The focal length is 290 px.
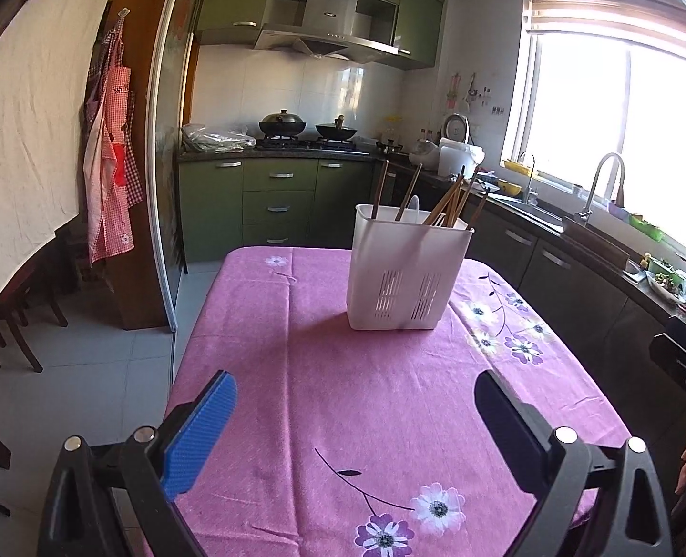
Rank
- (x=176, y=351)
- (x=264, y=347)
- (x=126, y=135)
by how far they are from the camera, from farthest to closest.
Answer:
(x=176, y=351) → (x=126, y=135) → (x=264, y=347)

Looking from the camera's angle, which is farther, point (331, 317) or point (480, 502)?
point (331, 317)

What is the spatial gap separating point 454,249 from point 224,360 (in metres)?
0.309

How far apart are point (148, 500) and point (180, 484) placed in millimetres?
22

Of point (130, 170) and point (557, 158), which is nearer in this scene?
point (130, 170)

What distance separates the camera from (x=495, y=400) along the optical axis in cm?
8.7

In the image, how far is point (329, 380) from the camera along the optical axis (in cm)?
31.3

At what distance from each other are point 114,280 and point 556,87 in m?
2.656

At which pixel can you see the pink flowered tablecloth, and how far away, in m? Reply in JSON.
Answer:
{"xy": [358, 410], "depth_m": 0.282}

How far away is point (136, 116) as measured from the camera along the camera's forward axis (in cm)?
80.9

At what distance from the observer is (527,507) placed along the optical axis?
0.172 m

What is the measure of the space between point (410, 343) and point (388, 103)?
2.505m

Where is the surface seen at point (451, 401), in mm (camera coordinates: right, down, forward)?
(124, 140, 298)

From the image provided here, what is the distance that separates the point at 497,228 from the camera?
1.054 metres

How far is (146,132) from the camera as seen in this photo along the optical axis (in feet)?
2.765

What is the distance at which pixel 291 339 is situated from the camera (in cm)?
36.6

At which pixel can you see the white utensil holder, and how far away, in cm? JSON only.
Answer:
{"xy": [406, 271], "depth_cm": 35.3}

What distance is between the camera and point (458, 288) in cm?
54.0

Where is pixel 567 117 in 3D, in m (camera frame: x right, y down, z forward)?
(1.297, -0.976, 1.150)
